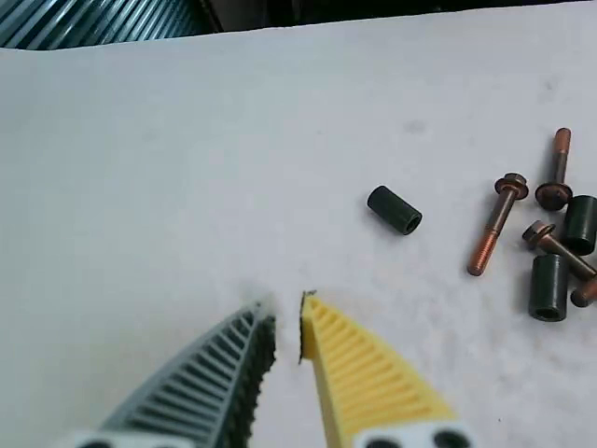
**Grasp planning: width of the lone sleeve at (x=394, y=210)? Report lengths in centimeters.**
That'd be about 2.0 cm.

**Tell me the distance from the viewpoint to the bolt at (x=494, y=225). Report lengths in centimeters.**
The depth is 26.9 cm.

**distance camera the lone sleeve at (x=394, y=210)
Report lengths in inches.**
The camera is 11.1 in from the lone sleeve at (x=394, y=210).

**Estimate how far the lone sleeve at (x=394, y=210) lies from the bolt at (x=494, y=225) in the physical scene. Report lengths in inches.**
Around 2.5 in.

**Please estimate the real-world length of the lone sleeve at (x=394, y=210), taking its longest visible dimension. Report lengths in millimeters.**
Roughly 39 mm.

